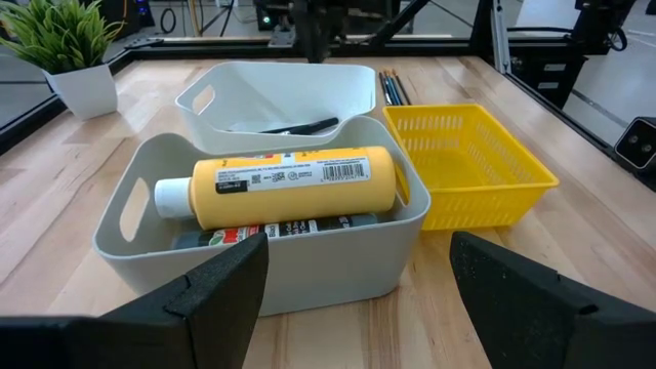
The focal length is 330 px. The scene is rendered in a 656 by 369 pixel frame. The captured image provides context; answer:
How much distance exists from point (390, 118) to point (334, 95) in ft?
0.338

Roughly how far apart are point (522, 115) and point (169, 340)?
54.3 cm

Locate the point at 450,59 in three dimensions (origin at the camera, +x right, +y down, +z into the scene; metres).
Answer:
(0.248, -0.266, 0.685)

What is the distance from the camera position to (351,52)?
27.56 inches

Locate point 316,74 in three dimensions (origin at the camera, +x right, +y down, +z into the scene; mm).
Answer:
(-18, -142, 413)

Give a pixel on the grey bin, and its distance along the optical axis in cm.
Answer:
(318, 270), 20.3 cm

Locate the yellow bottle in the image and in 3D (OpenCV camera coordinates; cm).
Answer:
(288, 182), at (-2.8, -0.4, 22.2)

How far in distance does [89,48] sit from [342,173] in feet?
1.366

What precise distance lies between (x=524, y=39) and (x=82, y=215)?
33.82 inches

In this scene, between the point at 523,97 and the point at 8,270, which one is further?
the point at 523,97

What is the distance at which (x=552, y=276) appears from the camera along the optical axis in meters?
0.073

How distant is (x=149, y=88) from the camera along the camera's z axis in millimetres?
562

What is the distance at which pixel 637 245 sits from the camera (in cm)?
28.1

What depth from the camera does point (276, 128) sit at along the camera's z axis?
43.9 centimetres

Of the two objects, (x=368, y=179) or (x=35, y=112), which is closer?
(x=368, y=179)

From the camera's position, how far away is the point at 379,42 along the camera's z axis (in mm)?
696

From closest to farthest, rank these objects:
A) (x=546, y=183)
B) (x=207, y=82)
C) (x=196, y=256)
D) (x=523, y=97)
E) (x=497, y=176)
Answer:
1. (x=196, y=256)
2. (x=546, y=183)
3. (x=497, y=176)
4. (x=207, y=82)
5. (x=523, y=97)

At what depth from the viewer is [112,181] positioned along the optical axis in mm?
354

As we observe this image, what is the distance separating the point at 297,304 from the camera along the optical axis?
0.227 meters
